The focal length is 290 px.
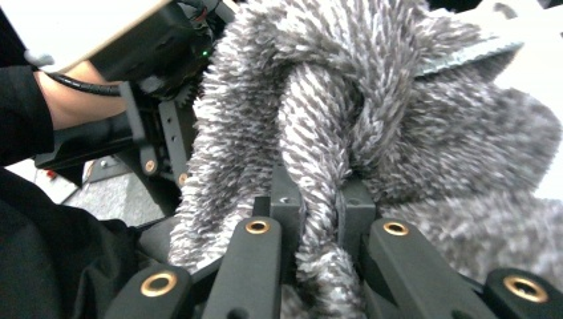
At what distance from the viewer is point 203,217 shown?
0.306 feet

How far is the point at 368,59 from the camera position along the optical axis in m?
0.07

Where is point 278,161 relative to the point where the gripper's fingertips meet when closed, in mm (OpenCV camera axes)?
(-10, -6, -16)

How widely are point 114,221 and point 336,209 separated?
1.620ft

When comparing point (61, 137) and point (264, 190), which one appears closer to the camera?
point (264, 190)

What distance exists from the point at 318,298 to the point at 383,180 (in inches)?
1.62

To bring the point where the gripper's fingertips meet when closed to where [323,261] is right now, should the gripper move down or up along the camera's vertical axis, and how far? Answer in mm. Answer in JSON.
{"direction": "down", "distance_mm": 19}

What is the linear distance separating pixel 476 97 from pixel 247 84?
0.07 meters

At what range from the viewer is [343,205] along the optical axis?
7.6 cm

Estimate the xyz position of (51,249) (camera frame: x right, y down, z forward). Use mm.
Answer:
(-261, 102, 325)

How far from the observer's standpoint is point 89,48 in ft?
0.42

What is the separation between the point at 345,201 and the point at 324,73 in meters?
0.04

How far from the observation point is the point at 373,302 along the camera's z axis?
0.223 ft

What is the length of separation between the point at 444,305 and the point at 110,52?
0.525 ft

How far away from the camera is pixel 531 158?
0.09 m

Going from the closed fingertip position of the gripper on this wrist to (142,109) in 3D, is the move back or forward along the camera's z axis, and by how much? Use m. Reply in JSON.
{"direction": "forward", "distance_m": 0.057}

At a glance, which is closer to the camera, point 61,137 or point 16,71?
point 16,71

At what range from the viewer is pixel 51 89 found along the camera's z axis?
343 millimetres

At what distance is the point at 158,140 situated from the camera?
6.85 inches

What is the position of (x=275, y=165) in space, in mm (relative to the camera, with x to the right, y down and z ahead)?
(-2, 2, 92)

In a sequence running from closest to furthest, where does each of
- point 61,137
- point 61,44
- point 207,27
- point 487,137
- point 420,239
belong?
point 420,239
point 487,137
point 61,44
point 207,27
point 61,137

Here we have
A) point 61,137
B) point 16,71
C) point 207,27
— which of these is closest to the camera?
point 207,27

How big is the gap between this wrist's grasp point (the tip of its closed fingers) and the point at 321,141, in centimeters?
3.5

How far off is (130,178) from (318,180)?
1.46 m

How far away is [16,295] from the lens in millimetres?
270

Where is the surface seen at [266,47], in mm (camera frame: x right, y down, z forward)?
(-4, -32, 82)

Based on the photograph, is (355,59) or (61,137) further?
(61,137)
